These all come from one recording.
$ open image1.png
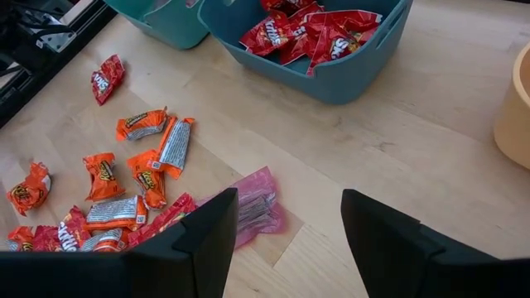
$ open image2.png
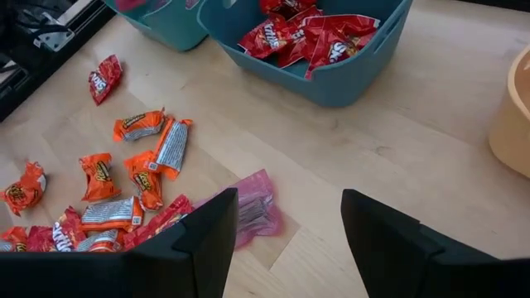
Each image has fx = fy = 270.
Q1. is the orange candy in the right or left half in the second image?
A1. Left.

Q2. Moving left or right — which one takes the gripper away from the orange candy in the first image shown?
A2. Right.

